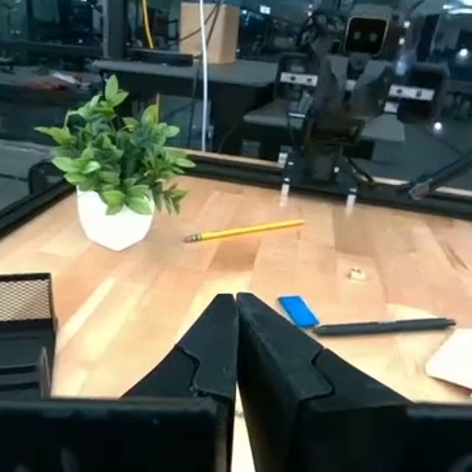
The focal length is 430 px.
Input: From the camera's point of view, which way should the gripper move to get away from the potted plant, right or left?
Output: right
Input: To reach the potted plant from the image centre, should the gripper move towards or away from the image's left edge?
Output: towards
